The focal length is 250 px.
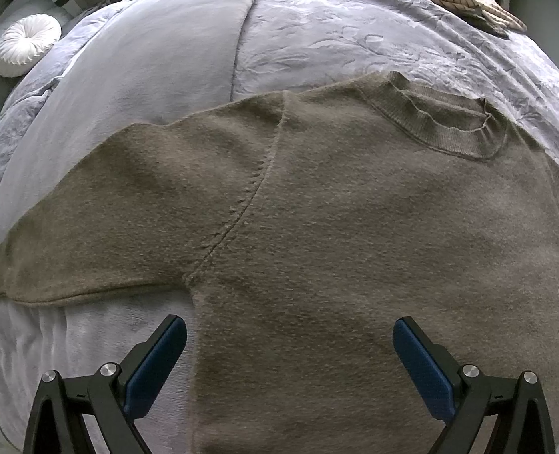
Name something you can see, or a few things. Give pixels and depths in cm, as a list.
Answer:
- brown sweater (326, 233): 15.2 cm

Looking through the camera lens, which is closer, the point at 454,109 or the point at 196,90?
the point at 454,109

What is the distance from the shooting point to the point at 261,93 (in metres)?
0.220

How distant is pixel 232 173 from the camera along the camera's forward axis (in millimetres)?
177

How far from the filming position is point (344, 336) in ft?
0.426

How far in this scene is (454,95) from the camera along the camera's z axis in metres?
0.186

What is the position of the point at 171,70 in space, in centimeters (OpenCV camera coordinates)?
(-12.9, -18.8, 23.0)

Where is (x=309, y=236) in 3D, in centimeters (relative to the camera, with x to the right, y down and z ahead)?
(1.9, 0.6, 15.3)

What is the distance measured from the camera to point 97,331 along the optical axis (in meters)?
0.151

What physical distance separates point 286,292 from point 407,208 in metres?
0.100

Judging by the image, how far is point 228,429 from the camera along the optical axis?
113 millimetres

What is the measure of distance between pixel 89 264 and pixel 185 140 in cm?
13.1

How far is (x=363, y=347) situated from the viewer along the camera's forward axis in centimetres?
12.7

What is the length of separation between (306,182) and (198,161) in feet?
0.282

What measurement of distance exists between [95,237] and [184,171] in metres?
0.092

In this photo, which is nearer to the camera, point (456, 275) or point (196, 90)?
point (456, 275)

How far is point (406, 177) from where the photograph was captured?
6.39 inches

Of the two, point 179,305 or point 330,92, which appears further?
point 330,92
